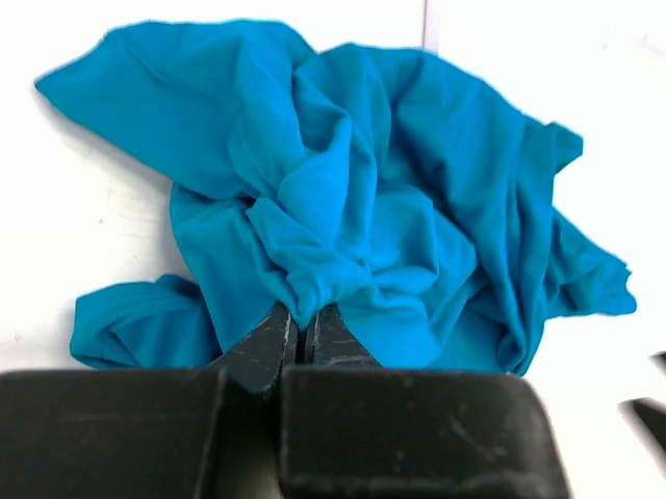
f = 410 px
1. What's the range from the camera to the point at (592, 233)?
14.7 inches.
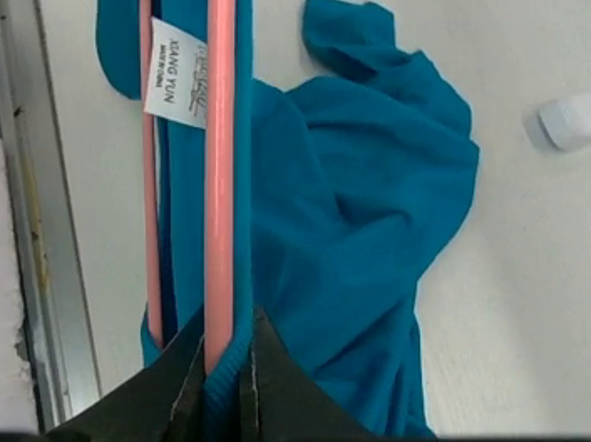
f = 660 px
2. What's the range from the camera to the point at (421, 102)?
16.9 inches.
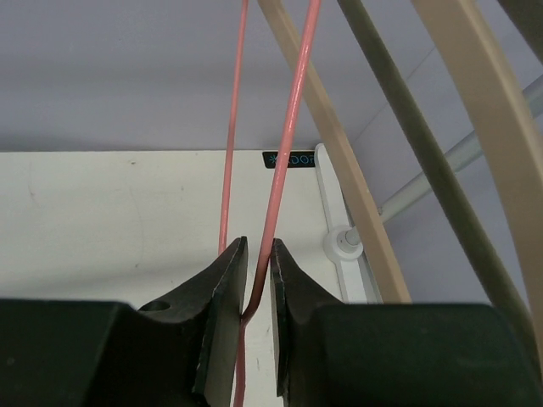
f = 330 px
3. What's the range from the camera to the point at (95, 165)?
18.8 inches.
